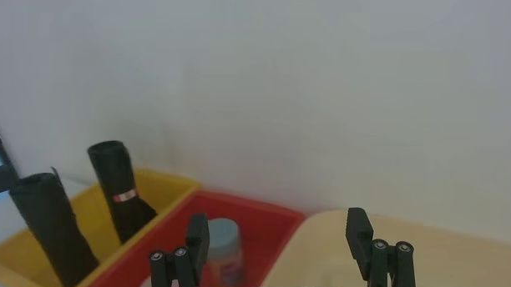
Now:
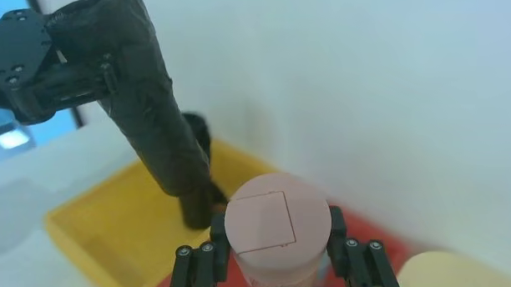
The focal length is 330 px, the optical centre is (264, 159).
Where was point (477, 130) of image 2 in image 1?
[315, 102]
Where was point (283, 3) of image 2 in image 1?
[163, 41]
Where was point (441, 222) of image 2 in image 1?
[323, 185]
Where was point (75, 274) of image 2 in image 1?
out of view
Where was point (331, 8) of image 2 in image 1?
[196, 37]
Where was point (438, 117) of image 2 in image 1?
[289, 99]
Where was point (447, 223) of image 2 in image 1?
[327, 184]
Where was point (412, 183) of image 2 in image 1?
[293, 159]
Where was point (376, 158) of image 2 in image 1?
[263, 146]
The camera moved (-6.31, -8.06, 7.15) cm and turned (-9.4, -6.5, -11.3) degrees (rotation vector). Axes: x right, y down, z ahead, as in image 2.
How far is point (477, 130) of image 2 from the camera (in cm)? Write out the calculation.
In image 1: (315, 102)
Lens distortion: small
Without the rotation = (315, 102) rotated by (9.4, 6.5, 11.3) degrees = (374, 58)
Shift in x = 374 − 477 = -103 px
Pixels from centre = 374 − 264 = 110 px
Depth = (focal length × move right − pixels from centre × move ahead) ÷ shift = (330 × (-6.31) − 110 × 7.15) ÷ (-103) = (-2082.3 − 786.5) ÷ (-103) = -2868.8 ÷ (-103) = 27.9 cm
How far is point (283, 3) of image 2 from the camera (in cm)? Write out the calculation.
In image 1: (163, 41)
Lens distortion: small
Without the rotation = (163, 41) rotated by (9.4, 6.5, 11.3) degrees = (228, -36)
Shift in x = 228 − 283 = -55 px
Pixels from centre = 228 − 264 = -36 px
Depth = (focal length × move right − pixels from centre × move ahead) ÷ shift = (330 × (-6.31) − (-36) × 7.15) ÷ (-55) = (-2082.3 − (-257.4)) ÷ (-55) = -1824.9 ÷ (-55) = 33.2 cm
